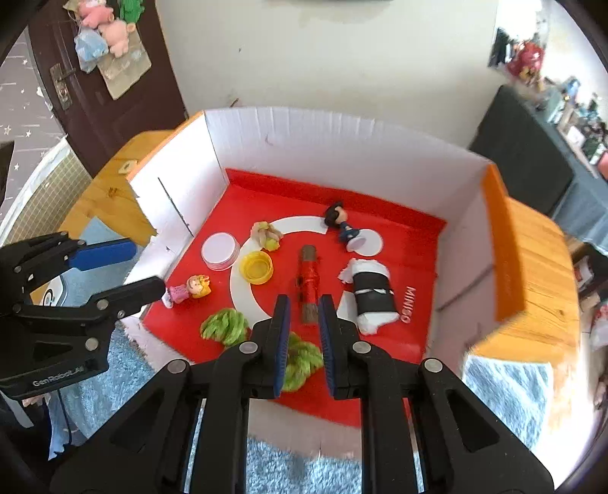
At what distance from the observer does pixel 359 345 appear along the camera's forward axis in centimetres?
7.9

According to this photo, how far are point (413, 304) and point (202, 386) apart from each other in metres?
0.220

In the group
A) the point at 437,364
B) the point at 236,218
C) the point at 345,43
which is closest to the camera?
the point at 437,364

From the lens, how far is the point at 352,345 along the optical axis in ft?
0.262

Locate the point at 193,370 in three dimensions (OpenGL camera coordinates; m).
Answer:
(-0.038, -0.045, -0.068)

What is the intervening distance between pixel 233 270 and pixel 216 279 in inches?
0.92

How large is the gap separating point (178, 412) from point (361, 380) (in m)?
0.059

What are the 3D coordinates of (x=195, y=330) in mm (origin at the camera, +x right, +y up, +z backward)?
(-115, -94, -224)

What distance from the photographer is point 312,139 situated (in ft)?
0.760

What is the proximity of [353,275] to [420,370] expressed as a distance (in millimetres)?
165

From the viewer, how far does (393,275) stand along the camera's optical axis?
240mm

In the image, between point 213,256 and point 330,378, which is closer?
point 330,378

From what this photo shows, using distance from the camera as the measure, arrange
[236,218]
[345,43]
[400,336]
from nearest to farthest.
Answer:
[400,336] → [236,218] → [345,43]

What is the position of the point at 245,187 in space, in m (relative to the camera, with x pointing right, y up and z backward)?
(-0.078, 0.079, -0.314)

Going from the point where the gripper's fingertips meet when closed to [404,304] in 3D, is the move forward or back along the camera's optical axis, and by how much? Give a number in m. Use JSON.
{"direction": "forward", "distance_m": 0.093}

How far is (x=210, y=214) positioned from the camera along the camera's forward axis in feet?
1.007

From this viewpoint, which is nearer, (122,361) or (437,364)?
(437,364)

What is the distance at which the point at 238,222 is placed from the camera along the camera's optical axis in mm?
292

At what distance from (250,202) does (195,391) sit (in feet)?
0.877

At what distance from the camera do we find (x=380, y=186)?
24.8cm

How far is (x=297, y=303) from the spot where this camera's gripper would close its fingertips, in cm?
10.5

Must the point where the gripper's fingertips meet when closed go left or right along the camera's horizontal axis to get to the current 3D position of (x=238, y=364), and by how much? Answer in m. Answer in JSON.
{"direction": "left", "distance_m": 0.022}

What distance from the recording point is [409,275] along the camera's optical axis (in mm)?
239

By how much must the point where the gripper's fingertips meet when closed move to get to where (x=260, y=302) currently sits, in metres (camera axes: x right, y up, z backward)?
(-0.044, -0.025, -0.108)

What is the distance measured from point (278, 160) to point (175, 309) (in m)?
0.214

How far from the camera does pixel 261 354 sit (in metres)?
0.077

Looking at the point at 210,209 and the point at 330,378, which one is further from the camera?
the point at 210,209
